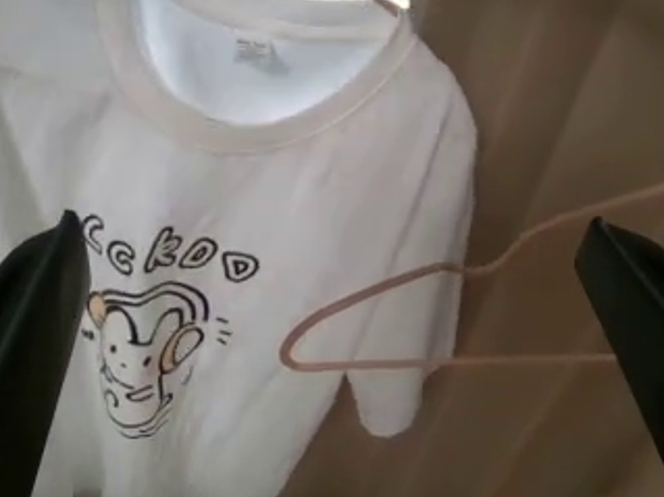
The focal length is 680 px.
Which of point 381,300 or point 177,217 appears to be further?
point 381,300

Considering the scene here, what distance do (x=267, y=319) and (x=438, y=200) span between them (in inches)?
7.15

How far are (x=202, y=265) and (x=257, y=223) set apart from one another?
57mm

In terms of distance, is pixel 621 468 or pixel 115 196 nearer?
pixel 115 196

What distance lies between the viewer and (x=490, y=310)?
2.262 ft

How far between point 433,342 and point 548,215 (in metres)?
0.162

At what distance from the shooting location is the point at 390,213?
581 millimetres

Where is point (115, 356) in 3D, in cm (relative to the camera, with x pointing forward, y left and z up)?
(55.7, 18.2, -9.2)

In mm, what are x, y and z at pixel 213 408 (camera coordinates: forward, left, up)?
(660, 118, -160)

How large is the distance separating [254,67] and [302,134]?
0.220ft

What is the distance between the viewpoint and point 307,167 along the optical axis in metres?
0.527

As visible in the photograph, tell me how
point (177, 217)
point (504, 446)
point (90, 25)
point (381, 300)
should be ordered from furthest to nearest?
1. point (504, 446)
2. point (381, 300)
3. point (177, 217)
4. point (90, 25)

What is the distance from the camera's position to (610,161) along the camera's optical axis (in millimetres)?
552

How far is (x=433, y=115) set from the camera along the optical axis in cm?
54.4

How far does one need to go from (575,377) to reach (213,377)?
374 millimetres

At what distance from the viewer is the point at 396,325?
62.9 centimetres

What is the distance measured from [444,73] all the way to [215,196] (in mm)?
196

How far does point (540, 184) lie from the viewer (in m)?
0.587

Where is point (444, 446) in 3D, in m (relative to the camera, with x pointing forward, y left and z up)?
(0.834, -0.138, -0.245)

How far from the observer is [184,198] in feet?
1.636

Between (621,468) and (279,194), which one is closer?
(279,194)

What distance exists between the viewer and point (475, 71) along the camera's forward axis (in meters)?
0.583

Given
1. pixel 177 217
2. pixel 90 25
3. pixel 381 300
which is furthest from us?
pixel 381 300
